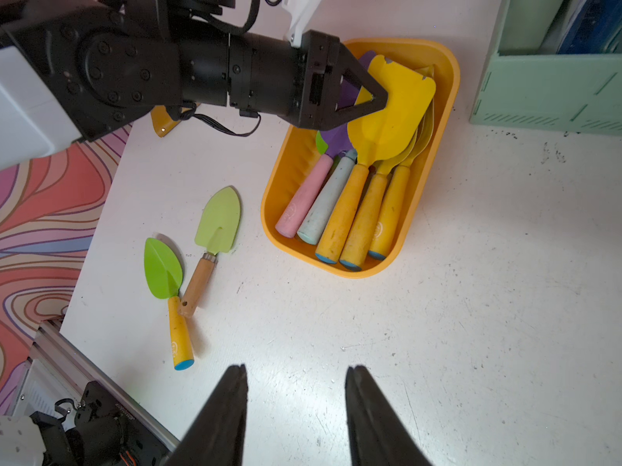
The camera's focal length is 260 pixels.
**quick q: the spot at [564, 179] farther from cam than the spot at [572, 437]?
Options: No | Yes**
Yes

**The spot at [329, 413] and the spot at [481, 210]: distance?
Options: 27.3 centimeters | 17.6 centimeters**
27.3 centimeters

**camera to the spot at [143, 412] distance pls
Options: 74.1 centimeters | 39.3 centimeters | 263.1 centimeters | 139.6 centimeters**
39.3 centimeters

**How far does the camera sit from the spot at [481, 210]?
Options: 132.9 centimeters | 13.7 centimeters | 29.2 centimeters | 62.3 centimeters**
29.2 centimeters

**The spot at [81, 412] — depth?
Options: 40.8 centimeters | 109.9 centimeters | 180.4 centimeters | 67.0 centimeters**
40.8 centimeters

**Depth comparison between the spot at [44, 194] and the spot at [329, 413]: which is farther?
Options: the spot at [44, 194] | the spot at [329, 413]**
the spot at [44, 194]

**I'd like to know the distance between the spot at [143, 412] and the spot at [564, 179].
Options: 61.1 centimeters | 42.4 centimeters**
61.1 centimeters

